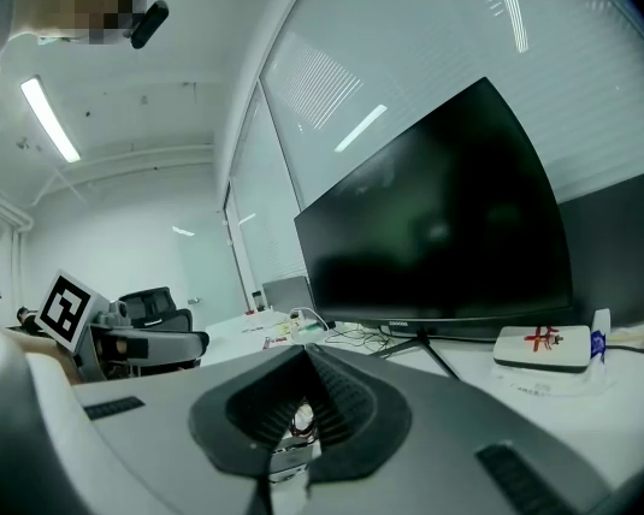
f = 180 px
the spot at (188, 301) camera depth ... 7.5 ft.
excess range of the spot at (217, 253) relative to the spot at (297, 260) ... 5.2 ft.
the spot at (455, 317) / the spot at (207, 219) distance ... 10.5 ft.
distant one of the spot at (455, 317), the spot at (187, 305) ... The spot at (187, 305).
